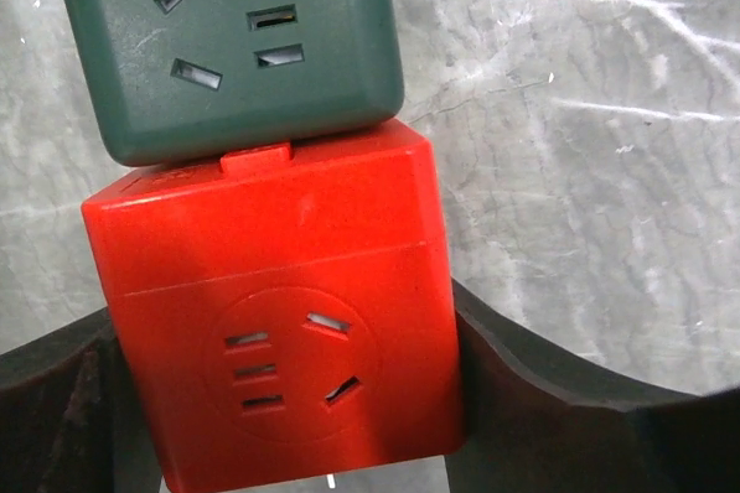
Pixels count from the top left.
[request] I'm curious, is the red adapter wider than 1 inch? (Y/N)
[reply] Y
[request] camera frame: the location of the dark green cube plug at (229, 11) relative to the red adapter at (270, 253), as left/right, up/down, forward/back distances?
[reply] 0.2 inches left, 1.5 inches up, 0.1 inches back
